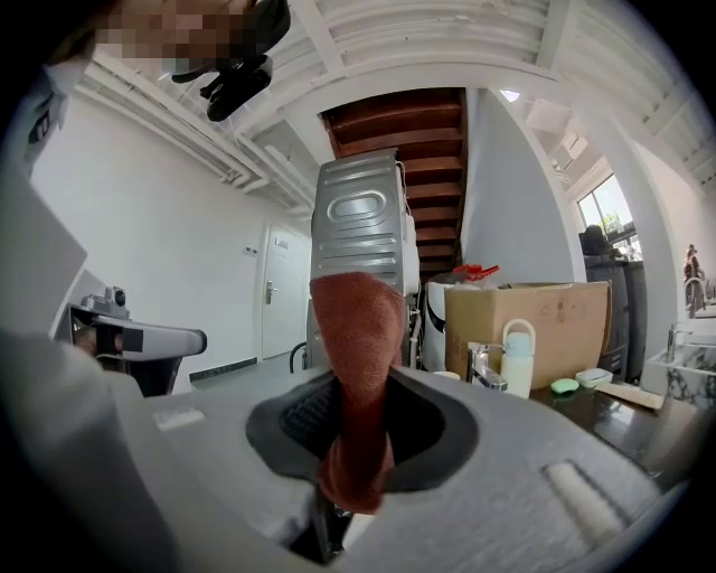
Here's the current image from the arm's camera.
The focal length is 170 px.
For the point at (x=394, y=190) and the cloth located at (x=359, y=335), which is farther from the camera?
the point at (x=394, y=190)
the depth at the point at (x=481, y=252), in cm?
about 153.8 centimeters
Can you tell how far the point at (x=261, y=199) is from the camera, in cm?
about 211.5 centimeters
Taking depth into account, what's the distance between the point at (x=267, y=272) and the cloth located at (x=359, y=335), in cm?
about 258.0 centimeters
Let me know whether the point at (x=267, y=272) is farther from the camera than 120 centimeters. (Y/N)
Y
